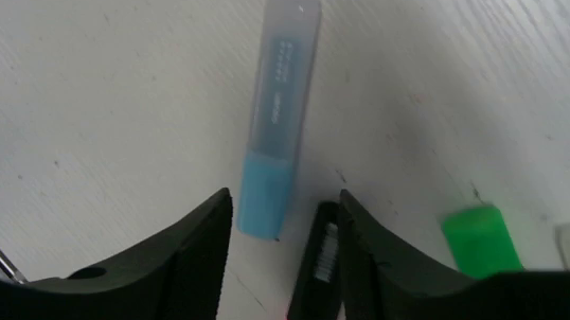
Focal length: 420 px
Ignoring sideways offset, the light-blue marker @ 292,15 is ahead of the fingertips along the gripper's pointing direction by 7.8 cm.
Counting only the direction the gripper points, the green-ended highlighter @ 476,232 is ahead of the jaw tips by 0.6 cm.
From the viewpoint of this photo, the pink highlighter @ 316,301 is 21.6 cm away.
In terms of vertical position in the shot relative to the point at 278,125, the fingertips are further down.
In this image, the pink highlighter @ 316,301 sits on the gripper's right.
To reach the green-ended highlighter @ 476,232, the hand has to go right.
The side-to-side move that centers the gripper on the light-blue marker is 0.2 cm right.
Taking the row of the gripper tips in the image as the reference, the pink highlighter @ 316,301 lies below it.
